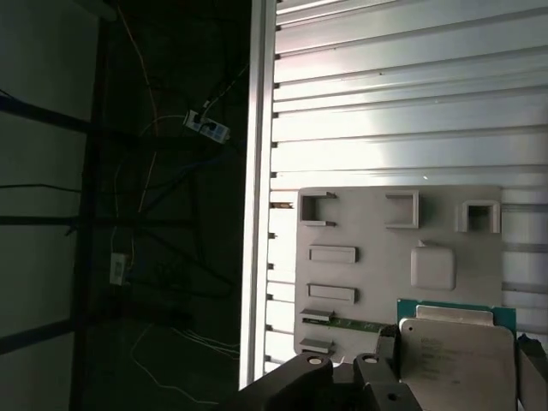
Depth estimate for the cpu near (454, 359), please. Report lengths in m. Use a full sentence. From the look of it, the cpu near (454, 359) is 0.14m from the camera.
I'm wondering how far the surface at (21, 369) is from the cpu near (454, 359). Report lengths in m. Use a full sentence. The segment joining the cpu near (454, 359) and the surface at (21, 369) has a length of 1.73m.
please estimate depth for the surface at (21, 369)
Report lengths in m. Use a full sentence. In this image, the depth of the surface at (21, 369) is roughly 1.35m.
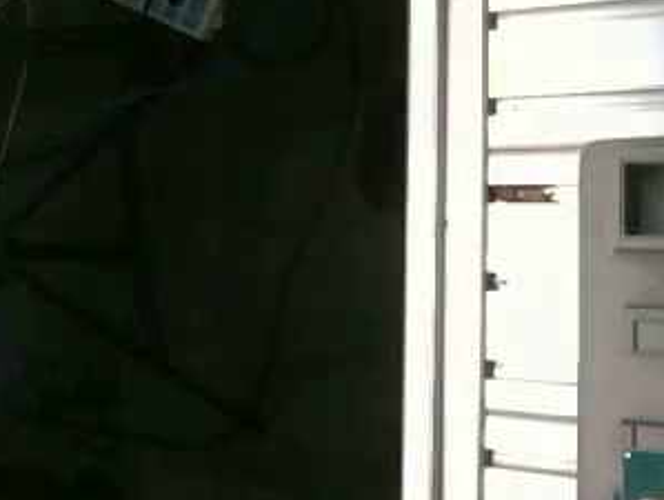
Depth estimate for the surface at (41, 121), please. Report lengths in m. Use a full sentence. From the look of it, the surface at (41, 121) is 1.29m from the camera.
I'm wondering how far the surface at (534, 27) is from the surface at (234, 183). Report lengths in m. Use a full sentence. The segment joining the surface at (234, 183) and the surface at (534, 27) has a length of 0.86m.
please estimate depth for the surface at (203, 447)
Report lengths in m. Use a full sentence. In this image, the depth of the surface at (203, 447) is roughly 1.23m.
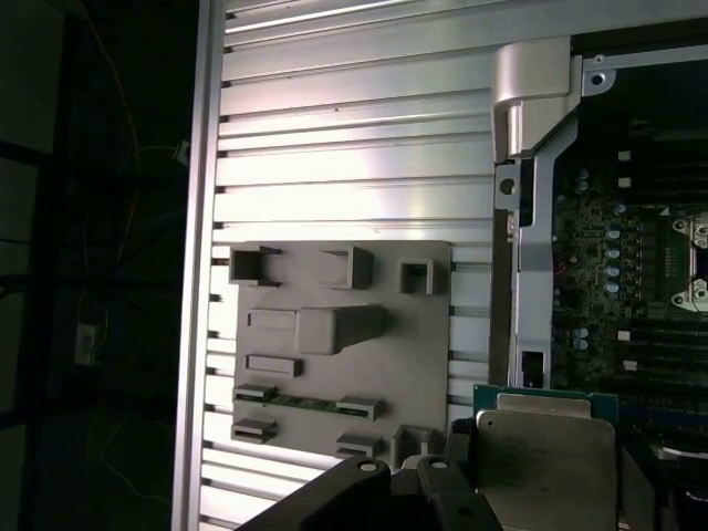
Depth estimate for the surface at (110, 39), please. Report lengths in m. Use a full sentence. From the look of it, the surface at (110, 39) is 1.55m from the camera.
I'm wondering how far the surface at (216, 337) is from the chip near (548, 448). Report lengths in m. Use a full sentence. The segment joining the chip near (548, 448) and the surface at (216, 337) has a length of 0.35m.
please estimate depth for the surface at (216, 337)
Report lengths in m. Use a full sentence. In this image, the depth of the surface at (216, 337) is roughly 0.44m.
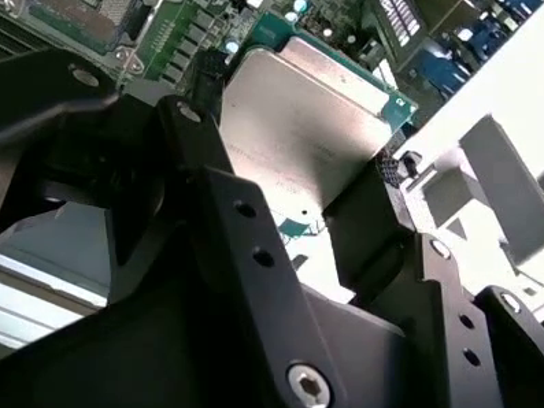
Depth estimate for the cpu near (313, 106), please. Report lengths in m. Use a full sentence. From the look of it, the cpu near (313, 106) is 0.15m from the camera.
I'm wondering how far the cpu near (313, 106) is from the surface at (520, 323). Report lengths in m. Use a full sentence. The segment joining the surface at (520, 323) and the cpu near (313, 106) has a length of 0.08m.
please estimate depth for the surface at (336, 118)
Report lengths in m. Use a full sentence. In this image, the depth of the surface at (336, 118) is roughly 0.15m.
